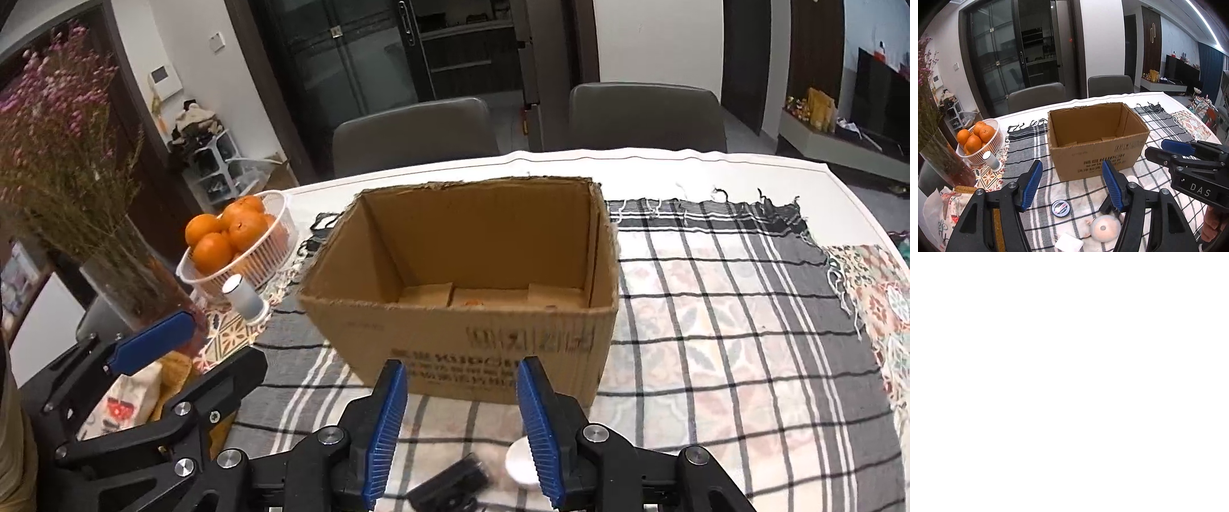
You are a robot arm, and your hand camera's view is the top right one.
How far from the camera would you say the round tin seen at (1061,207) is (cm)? 24.8
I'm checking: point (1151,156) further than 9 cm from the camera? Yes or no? Yes.
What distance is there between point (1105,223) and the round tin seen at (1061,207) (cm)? 11.3
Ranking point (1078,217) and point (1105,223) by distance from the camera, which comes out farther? point (1078,217)
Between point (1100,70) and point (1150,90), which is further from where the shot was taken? point (1150,90)
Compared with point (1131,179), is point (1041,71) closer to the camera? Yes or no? No.
